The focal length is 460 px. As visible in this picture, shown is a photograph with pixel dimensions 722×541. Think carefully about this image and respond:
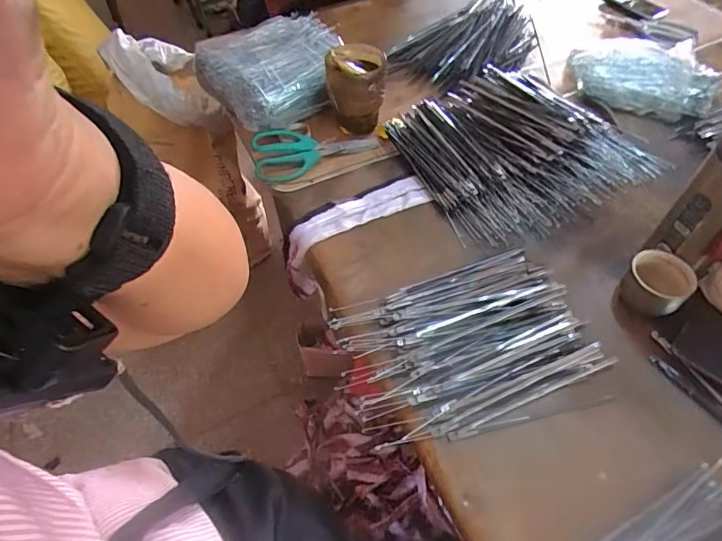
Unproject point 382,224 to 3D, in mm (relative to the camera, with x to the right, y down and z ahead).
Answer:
(28, -59, 603)

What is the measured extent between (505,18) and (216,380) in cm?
100.5

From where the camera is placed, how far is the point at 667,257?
1.647 ft

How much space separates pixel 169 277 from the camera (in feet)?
0.55

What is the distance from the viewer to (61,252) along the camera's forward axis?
0.362 ft

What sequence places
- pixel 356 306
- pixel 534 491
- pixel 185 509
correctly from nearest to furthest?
1. pixel 185 509
2. pixel 534 491
3. pixel 356 306

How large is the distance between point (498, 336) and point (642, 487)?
0.584 feet

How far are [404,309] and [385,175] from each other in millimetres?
241

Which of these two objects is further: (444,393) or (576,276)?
(576,276)

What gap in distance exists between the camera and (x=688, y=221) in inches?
18.84

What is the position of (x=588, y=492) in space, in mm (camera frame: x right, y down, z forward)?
(198, 194, 402)

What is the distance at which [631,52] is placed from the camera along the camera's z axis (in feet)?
2.62

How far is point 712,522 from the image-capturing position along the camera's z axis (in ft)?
1.24

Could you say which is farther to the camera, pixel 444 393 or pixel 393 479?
pixel 393 479

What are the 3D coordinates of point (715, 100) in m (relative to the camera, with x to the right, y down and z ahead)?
(0.522, -0.250, 0.679)

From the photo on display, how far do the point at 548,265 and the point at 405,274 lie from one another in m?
0.17

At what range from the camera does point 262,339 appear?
3.897 feet

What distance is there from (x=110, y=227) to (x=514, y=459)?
41.0cm

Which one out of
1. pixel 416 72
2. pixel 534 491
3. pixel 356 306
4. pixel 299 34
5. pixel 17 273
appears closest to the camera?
pixel 17 273

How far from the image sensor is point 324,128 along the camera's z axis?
717mm

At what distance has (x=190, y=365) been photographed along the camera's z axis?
117.2 centimetres

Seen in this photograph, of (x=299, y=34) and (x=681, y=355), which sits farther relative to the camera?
(x=299, y=34)

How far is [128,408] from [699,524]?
3.680ft
